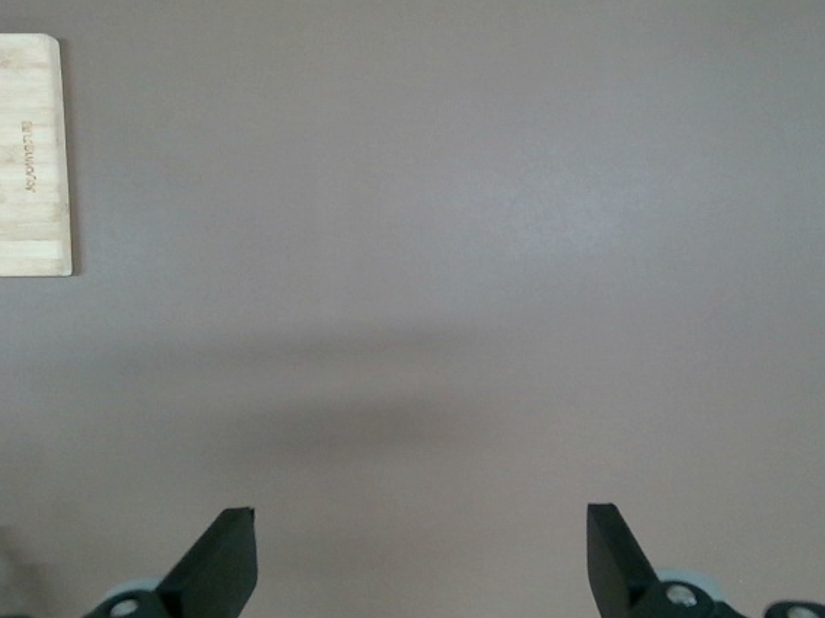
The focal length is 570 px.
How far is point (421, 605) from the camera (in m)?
0.614
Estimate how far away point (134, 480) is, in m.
0.610
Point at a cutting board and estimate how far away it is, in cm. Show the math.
Location: (29, 218)
Endpoints: (30, 35), (30, 275)
Apparent size = 275 - 35 = 240 px
Actual size ~ 24.1 cm
Distance = focal length * actual size / apparent size = 570 * 24.1 / 240 = 57.2 cm
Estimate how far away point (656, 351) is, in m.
0.587
